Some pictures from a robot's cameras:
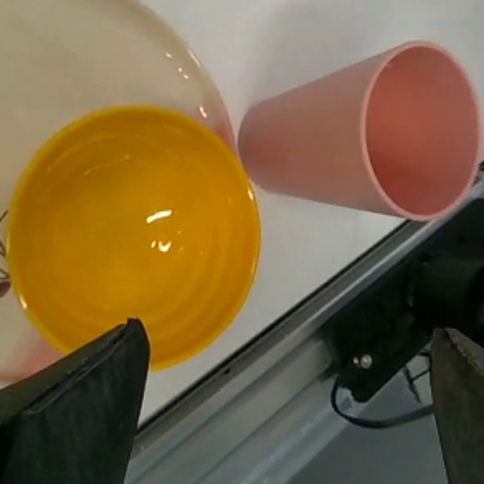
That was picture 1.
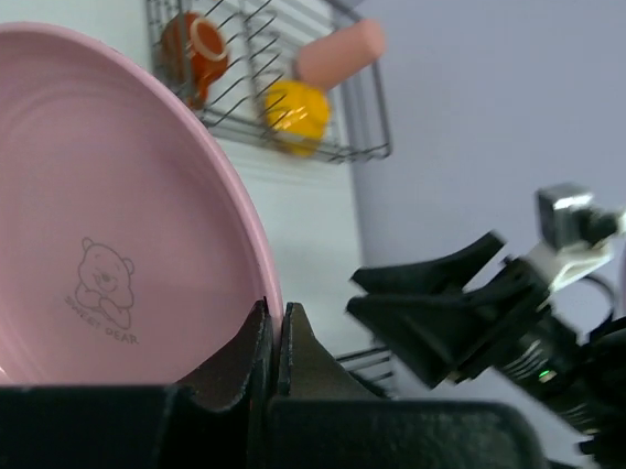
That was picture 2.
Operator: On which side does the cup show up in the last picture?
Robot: Left
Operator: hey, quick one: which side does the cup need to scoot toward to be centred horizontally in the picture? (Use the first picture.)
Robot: Left
